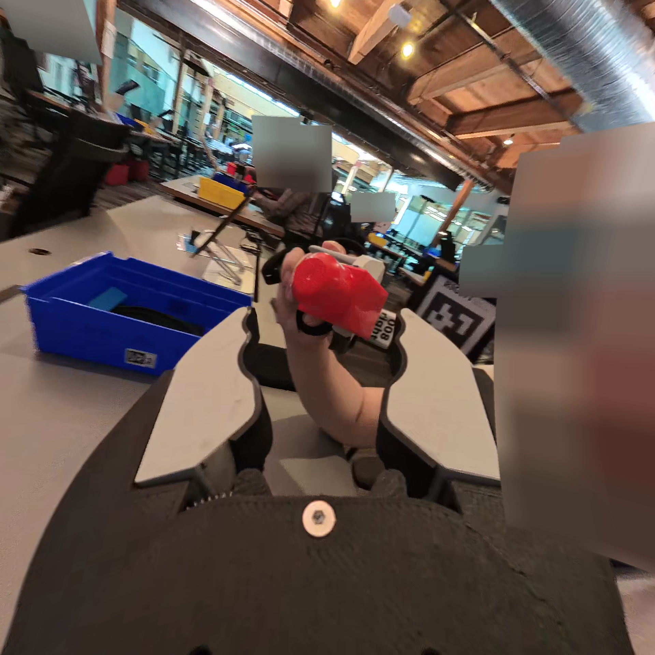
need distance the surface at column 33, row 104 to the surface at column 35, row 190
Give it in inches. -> approximately 154.4 inches
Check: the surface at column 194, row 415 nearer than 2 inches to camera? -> no
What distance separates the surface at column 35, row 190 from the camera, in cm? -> approximately 77.1 centimetres
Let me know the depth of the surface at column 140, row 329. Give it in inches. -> approximately 15.5 inches
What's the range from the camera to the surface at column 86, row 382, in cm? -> approximately 38.7 centimetres
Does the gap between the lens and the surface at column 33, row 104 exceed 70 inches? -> yes
